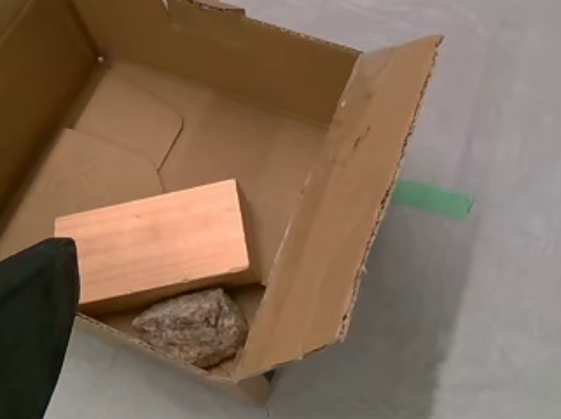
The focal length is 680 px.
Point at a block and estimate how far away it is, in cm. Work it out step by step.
Position in the image: (154, 248)
Endpoints: (145, 200), (166, 297)
Size in the image = √((166 − 145)² + (297 − 200)²) = 99 px
Actual size ≈ 6.3 cm
Distance from the camera = focal length × actual size ÷ size in the image = 680 × 6.3 ÷ 99 = 43.3 cm
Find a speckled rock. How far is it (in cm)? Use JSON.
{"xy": [196, 327], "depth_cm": 40.8}
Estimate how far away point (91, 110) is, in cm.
51.9
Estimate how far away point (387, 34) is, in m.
0.534
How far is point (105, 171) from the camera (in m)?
0.490
